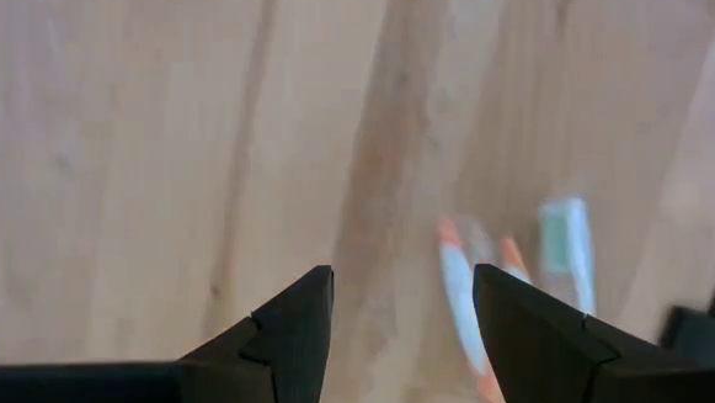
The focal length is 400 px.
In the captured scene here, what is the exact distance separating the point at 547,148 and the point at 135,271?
0.605 feet

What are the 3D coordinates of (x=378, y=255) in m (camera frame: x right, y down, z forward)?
(0.009, 0.024, 0.175)

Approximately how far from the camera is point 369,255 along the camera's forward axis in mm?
175

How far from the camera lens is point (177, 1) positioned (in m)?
0.153

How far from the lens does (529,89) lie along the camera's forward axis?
17.0 cm

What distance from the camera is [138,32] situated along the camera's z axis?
0.504 feet

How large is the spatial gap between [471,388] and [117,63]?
0.209 meters

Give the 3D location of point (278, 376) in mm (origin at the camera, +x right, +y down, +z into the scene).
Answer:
(-12, 27, 62)

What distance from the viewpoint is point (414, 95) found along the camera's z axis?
0.166 meters

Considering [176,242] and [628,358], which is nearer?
[628,358]

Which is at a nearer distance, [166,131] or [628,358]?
[628,358]

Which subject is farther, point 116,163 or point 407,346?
point 407,346

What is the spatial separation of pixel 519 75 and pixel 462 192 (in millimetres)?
55

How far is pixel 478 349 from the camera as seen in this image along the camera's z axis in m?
0.185

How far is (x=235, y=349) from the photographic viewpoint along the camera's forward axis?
6.2 centimetres

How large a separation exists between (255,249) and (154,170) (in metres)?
0.051

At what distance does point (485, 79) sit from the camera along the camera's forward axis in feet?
0.549

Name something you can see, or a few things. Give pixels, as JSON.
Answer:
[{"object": "toothbrushes", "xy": [465, 296]}]
